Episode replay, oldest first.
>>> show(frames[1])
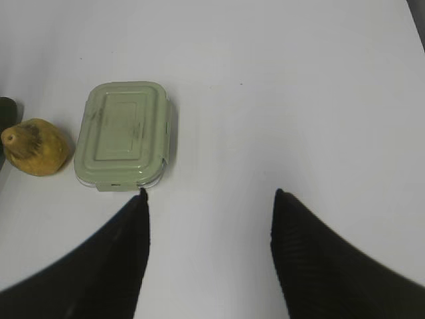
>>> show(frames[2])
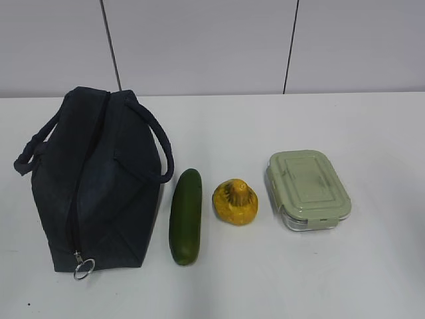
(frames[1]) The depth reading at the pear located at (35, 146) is 378 mm.
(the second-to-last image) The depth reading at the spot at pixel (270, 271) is 363 mm.
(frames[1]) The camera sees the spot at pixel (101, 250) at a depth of 82 mm.
